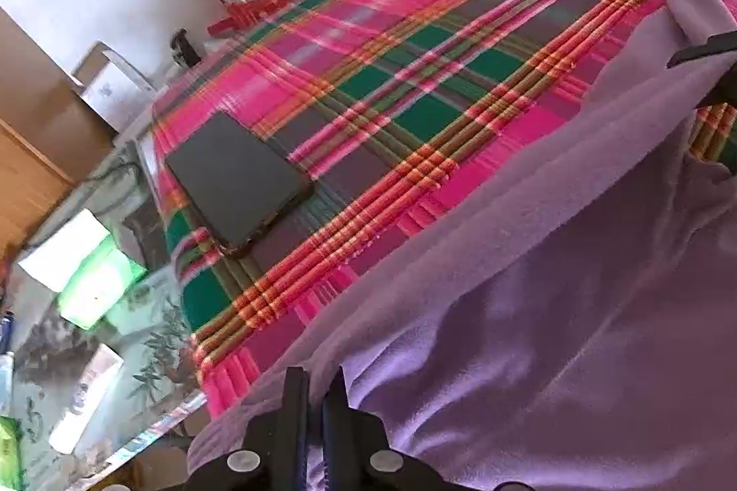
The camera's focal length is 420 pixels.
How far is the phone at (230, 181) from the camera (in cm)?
32.5
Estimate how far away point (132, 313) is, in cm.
50.4
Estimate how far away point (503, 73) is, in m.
0.261
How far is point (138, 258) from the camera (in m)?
0.526
